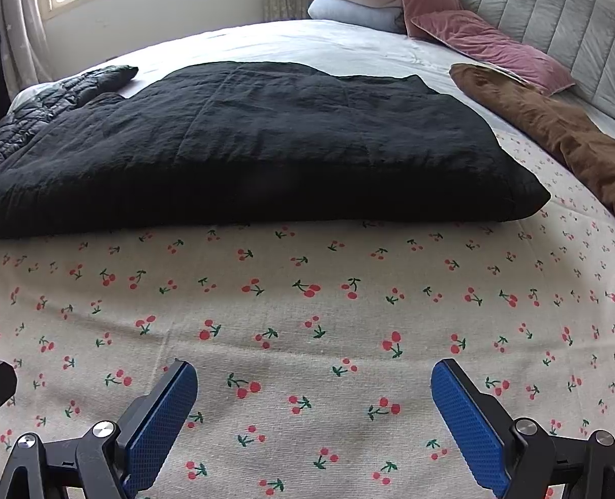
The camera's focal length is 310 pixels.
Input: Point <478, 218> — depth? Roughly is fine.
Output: 24 centimetres
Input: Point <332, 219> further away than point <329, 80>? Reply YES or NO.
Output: NO
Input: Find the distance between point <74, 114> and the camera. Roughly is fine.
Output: 34 centimetres
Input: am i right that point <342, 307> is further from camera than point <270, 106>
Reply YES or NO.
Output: NO
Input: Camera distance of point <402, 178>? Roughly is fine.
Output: 22 centimetres
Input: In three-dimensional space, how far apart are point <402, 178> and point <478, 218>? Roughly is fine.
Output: 8 centimetres
